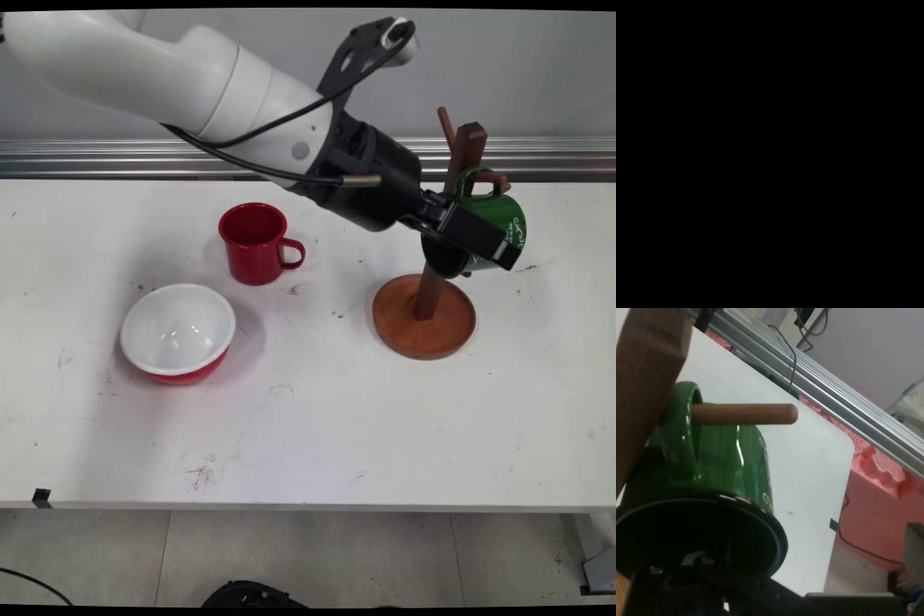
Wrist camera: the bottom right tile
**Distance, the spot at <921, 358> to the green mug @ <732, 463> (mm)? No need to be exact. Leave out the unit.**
991

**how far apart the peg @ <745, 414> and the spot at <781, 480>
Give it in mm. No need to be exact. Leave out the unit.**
437

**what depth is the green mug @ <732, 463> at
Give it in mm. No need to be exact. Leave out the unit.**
185

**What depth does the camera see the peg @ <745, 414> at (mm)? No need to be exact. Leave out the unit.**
155

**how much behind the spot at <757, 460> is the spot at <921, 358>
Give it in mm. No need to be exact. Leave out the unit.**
842

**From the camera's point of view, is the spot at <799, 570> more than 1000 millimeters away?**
No.

